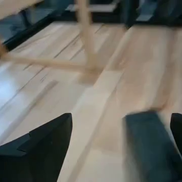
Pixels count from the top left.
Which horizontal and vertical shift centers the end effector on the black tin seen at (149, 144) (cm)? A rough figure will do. right 2 cm, then down 1 cm
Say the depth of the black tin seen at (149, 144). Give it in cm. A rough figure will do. 11 cm
